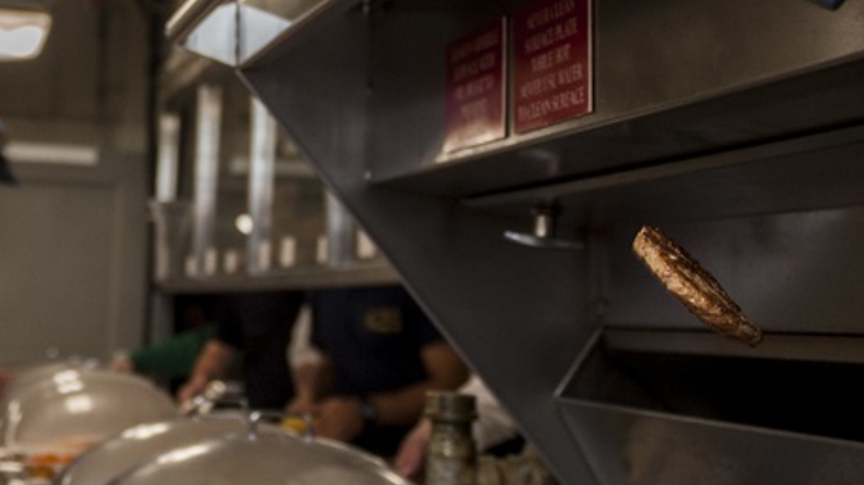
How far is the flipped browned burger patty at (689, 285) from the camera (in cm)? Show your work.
Edge pixels: (637, 233), (754, 345)
True size ≈ 16.0 cm
Apparent size = √((754 - 637)² + (345 - 233)²) = 162 px
Focal length ≈ 1610 px
Depth = focal length × true size / apparent size = 1610 × 16.0 / 162 = 159.0 cm
